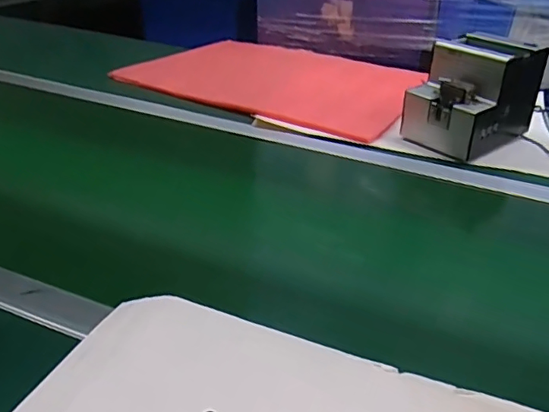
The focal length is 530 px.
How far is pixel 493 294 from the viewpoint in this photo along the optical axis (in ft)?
3.776

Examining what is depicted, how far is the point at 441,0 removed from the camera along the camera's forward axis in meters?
1.076

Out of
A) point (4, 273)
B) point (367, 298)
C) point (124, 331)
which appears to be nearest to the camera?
point (124, 331)

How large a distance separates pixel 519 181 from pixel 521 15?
1.497 feet

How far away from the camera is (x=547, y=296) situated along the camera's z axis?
109.2 cm

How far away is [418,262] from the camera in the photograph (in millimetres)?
1219

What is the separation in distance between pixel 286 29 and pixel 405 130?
51.2cm

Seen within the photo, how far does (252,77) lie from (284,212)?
384 millimetres

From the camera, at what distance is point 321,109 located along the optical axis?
96.0 centimetres

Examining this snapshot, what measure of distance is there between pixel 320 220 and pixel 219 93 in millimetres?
443

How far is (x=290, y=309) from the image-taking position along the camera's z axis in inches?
52.63

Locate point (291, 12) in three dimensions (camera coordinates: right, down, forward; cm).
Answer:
(4.0, -43.6, 119.2)

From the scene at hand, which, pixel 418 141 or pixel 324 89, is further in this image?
pixel 324 89

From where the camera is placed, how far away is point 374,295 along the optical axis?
1.256 metres

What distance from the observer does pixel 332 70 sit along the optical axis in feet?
3.791

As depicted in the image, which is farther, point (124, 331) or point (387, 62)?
point (387, 62)

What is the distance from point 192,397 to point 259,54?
951mm

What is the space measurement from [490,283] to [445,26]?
56.5 centimetres

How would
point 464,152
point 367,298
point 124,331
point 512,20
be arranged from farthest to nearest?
point 367,298 > point 512,20 > point 464,152 > point 124,331

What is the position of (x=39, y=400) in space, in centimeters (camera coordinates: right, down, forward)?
(-17.1, 14.3, 39.5)

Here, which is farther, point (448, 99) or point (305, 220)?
point (305, 220)

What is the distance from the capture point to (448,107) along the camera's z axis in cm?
76.1

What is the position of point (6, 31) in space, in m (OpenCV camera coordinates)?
(-0.737, -0.480, 1.490)
